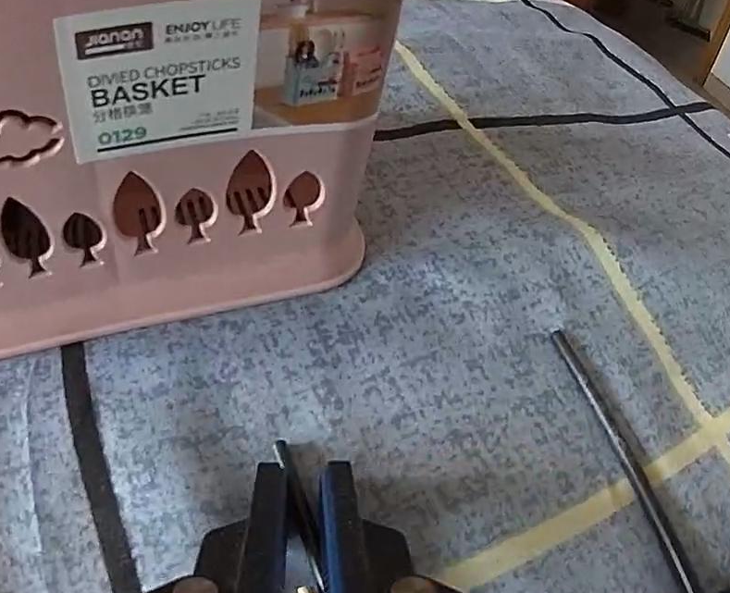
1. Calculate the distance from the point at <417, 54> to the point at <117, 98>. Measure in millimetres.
Roughly 201 millimetres.
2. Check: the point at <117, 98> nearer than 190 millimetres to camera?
Yes.
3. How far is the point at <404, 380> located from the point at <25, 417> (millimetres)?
Roughly 97 millimetres.
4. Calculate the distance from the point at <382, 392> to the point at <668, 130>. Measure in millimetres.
Roughly 236 millimetres.
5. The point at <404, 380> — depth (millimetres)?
Roughly 146 millimetres.
